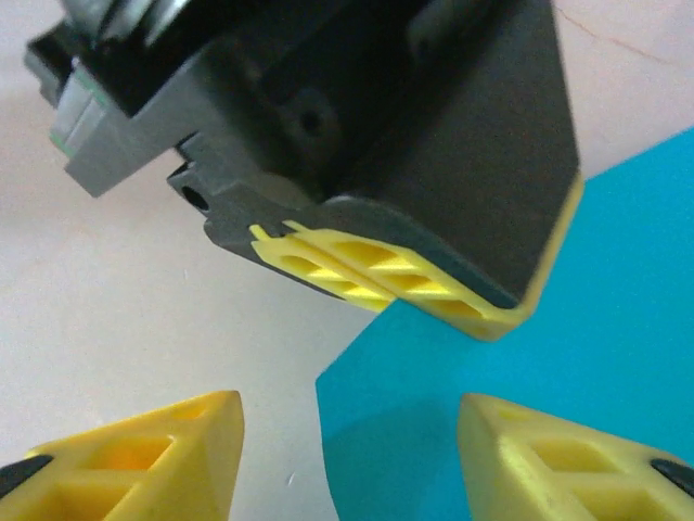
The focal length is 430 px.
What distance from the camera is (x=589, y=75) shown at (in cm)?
19.4

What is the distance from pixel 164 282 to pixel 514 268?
132mm

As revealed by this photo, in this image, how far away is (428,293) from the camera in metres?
0.074

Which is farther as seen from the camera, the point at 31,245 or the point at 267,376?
the point at 31,245

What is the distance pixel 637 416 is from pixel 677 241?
0.221ft

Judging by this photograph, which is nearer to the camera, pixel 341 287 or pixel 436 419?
pixel 341 287

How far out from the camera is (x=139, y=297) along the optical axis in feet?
0.510

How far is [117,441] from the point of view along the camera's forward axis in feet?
0.233

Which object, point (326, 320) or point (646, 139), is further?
point (646, 139)

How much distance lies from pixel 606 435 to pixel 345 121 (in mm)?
67

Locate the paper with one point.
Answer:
(521, 358)

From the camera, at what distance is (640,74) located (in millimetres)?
193

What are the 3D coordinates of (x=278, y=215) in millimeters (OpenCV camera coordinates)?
(-10, -7, 62)

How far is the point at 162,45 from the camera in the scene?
0.172ft

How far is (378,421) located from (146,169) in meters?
0.140

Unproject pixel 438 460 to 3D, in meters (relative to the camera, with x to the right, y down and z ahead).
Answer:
(0.027, 0.058, 0.123)

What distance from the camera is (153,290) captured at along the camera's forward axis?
0.157 meters

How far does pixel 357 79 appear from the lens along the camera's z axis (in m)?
0.053
